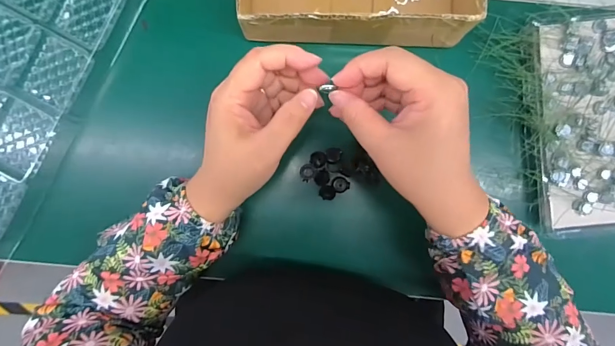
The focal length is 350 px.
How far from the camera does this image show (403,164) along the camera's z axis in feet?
0.715

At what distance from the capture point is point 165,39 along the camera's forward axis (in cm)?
35.2

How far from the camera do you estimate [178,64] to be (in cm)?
35.6

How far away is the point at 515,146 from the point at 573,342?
17.1cm

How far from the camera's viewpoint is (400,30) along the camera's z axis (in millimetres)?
300

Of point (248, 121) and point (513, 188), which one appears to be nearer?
point (248, 121)

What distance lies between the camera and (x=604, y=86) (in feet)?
1.065

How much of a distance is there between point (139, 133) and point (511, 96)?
365mm

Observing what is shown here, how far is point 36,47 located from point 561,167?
1.693 feet

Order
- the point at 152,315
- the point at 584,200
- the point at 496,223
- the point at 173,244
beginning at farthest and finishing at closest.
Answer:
the point at 584,200
the point at 152,315
the point at 173,244
the point at 496,223

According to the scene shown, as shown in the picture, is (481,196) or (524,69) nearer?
(481,196)

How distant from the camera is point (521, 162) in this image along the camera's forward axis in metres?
0.336

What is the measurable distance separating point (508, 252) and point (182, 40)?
0.344m

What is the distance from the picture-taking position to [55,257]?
36.6 centimetres

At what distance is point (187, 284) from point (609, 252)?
929 millimetres

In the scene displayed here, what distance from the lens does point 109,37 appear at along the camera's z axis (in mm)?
338

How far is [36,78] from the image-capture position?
0.344 metres

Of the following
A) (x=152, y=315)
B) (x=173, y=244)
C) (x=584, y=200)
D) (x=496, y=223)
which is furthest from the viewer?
(x=584, y=200)

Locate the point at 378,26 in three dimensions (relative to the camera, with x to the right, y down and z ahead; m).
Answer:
(0.060, -0.124, 0.295)

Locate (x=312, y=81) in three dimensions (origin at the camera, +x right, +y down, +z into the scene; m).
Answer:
(0.003, -0.066, 0.254)

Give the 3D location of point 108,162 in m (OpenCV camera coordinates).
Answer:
(-0.200, -0.011, 0.351)

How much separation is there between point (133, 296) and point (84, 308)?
0.121 feet

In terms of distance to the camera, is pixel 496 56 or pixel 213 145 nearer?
pixel 213 145
